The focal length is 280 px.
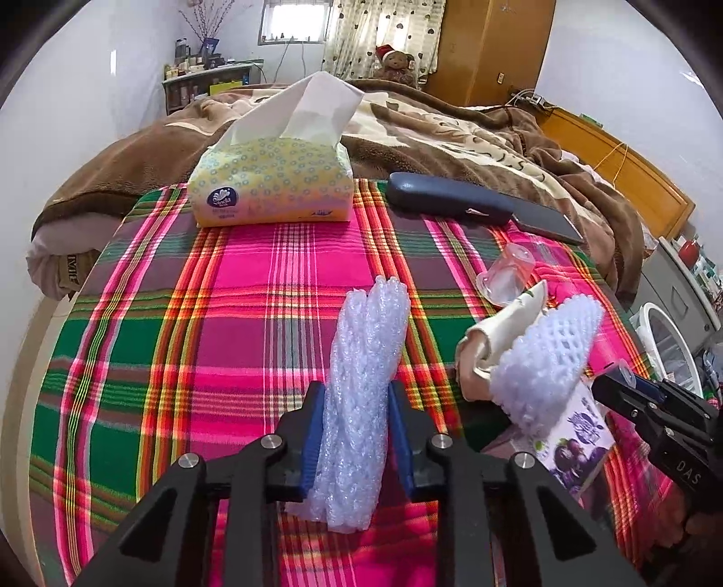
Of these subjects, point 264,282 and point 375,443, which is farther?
point 264,282

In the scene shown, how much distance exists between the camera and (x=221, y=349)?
14.2 centimetres

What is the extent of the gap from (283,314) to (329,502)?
110mm

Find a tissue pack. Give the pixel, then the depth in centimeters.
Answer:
(270, 185), 18.7 centimeters

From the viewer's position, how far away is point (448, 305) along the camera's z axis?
0.187 m

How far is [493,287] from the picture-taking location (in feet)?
0.641

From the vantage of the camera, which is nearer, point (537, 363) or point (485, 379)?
point (537, 363)

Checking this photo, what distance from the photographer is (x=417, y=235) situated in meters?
0.235

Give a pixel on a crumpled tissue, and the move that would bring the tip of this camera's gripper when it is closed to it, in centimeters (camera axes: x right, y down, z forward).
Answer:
[502, 329], offset (6.8, -2.9, -1.1)

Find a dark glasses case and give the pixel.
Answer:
[447,198]

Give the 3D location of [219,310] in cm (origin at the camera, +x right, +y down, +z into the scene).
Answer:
(-8.5, -0.4, 15.7)

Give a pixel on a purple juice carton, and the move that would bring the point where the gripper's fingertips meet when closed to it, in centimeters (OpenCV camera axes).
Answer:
(574,443), offset (10.5, 2.6, -3.6)

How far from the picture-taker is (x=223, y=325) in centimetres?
15.1

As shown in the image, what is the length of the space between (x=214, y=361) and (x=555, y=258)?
1.131 feet

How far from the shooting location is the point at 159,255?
0.180 metres

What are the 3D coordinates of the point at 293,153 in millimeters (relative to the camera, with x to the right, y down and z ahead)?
(-51, -131, 191)

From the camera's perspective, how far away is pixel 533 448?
92 mm

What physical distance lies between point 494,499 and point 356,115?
0.962m

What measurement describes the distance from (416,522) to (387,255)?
18.0 cm

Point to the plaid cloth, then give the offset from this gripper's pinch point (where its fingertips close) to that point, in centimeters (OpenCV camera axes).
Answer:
[253,316], offset (-6.2, -3.5, 2.8)

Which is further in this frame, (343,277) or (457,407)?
(343,277)

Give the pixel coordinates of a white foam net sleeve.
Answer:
[361, 384]

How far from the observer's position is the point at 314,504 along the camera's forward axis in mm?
84
